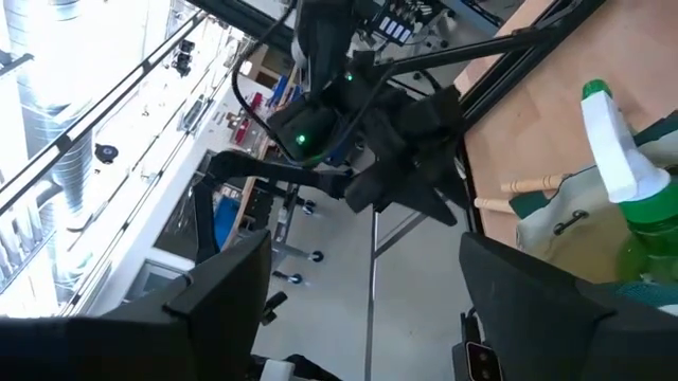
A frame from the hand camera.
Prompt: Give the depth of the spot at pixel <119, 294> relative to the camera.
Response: It's about 447.8 cm away.

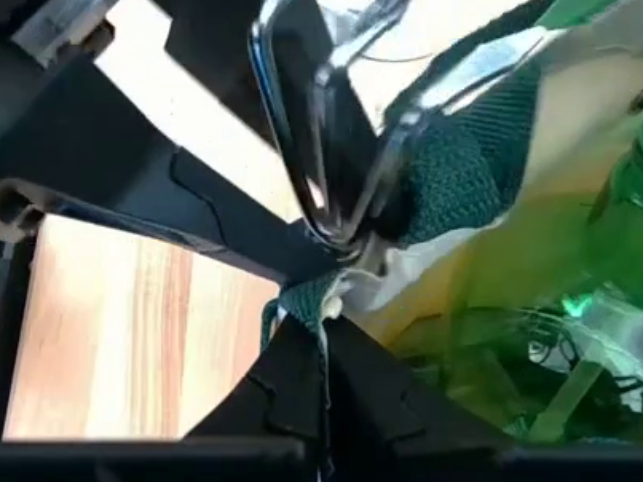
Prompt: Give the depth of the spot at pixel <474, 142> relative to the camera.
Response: It's about 11.1 cm away.

